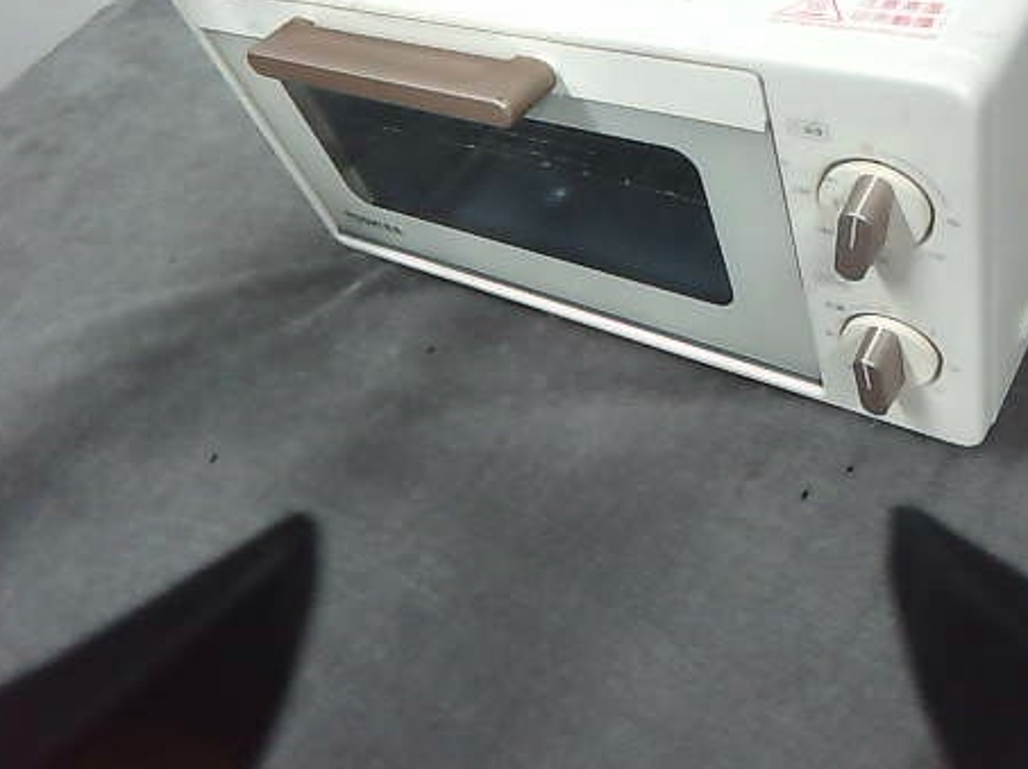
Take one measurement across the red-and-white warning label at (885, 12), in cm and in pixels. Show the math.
Physical size ~ 4.5 cm
Edges: (794, 2), (948, 19)
Size in pixels = sqrt((948 - 794)**2 + (19 - 2)**2) = 155 px
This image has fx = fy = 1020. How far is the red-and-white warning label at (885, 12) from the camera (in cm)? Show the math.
Depth = focal length * physical size / size in pixels = 1020 * 4.5 / 155 = 29.6 cm
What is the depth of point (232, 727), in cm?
10.1
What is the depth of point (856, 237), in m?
0.31
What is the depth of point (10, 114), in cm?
82.9
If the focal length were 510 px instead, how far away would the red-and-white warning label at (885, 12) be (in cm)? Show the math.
Depth = focal length * physical size / size in pixels = 510 * 4.5 / 155 = 14.8 cm
